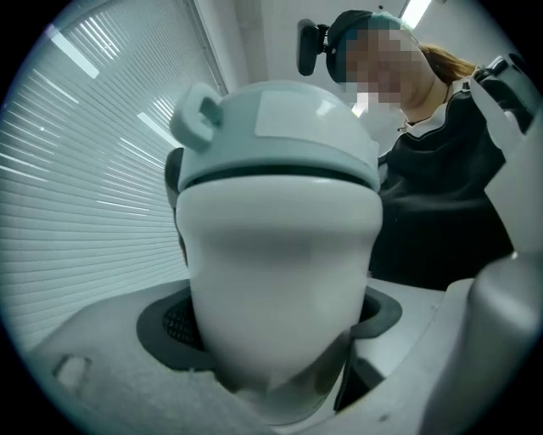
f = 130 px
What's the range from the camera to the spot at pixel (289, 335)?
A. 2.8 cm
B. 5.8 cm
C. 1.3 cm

B. 5.8 cm

